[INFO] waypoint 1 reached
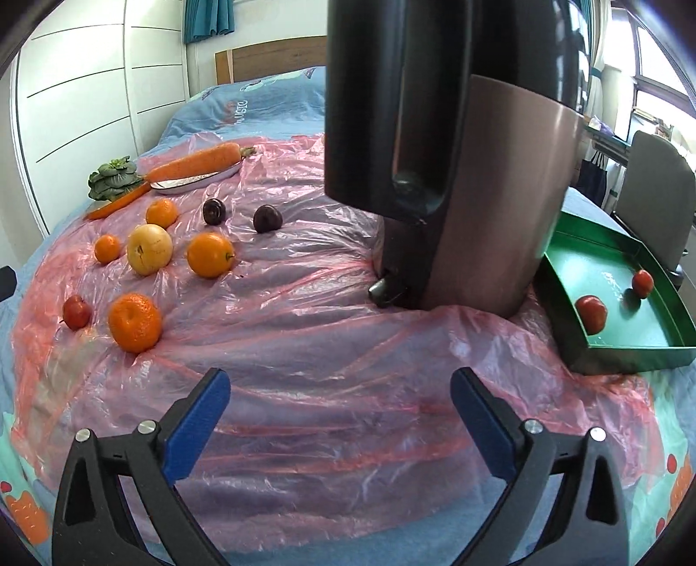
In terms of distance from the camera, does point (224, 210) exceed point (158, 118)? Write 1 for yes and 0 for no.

0

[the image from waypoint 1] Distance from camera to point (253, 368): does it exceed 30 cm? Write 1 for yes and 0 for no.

0

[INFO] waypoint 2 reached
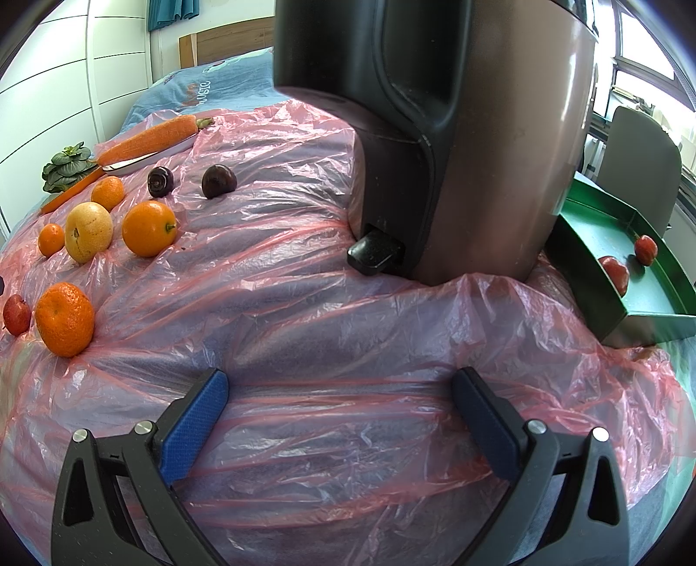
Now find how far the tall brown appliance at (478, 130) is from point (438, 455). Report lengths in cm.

11.8

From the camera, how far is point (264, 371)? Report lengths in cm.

9.1

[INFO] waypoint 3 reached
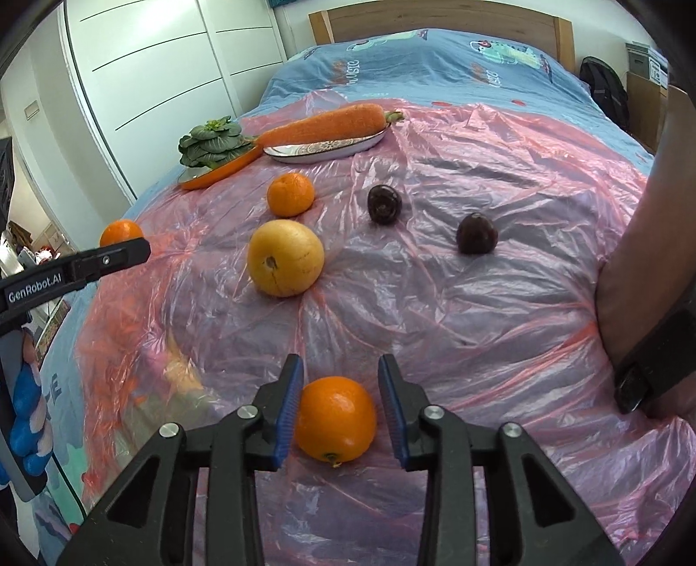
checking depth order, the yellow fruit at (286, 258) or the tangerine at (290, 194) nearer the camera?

yellow fruit

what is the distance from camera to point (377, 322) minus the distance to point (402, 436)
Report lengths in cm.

7.3

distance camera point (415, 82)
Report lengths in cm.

63.7

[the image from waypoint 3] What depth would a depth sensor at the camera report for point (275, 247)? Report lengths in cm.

15.8

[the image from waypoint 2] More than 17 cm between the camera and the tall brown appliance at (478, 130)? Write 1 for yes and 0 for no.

0

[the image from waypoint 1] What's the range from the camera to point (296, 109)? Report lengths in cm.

86.0

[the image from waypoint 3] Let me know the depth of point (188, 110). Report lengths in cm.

82.0

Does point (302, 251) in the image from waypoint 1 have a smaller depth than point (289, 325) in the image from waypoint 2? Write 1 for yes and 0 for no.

0

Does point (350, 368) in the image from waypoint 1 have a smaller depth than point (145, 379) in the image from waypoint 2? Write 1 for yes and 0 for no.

0

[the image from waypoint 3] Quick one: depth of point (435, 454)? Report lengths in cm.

6.3

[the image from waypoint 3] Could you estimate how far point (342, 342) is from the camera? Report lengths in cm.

14.4

